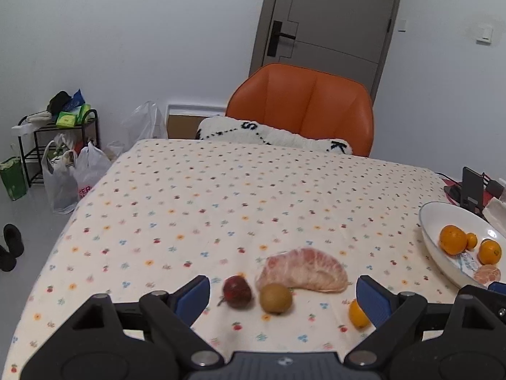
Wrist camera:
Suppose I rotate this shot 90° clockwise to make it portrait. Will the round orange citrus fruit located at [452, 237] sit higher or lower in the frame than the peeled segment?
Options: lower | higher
lower
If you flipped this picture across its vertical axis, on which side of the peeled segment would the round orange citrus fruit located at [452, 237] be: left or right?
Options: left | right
left
